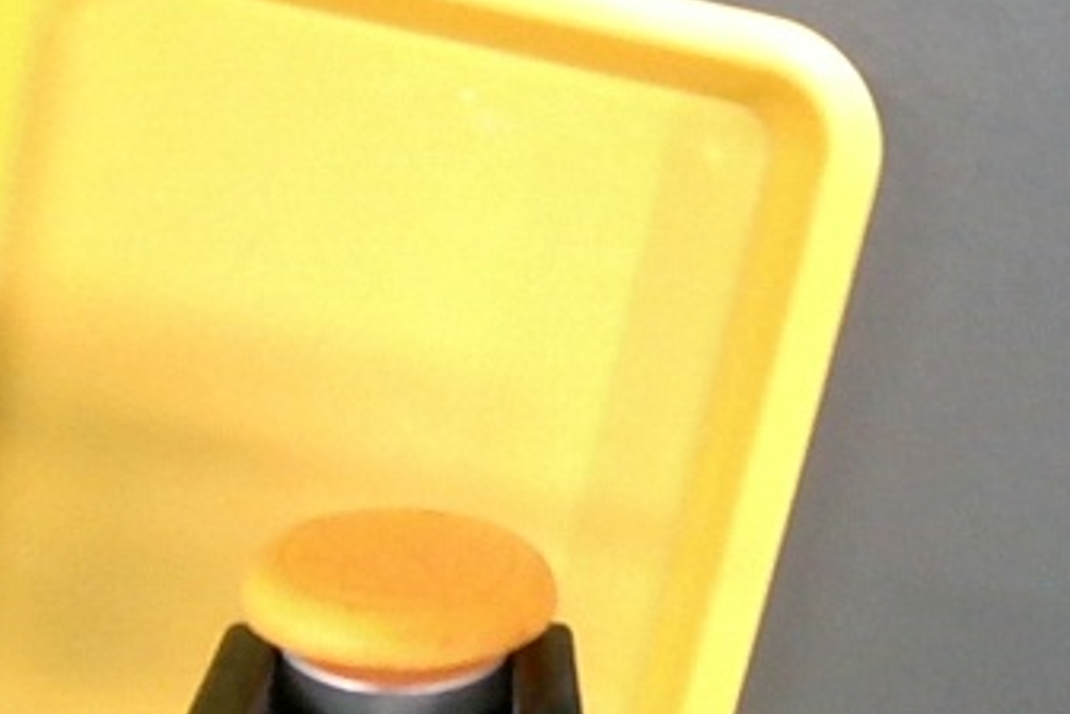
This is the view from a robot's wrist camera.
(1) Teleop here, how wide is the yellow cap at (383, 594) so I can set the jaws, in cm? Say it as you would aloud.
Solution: four centimetres
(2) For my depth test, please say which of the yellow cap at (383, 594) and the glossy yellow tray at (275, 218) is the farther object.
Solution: the glossy yellow tray
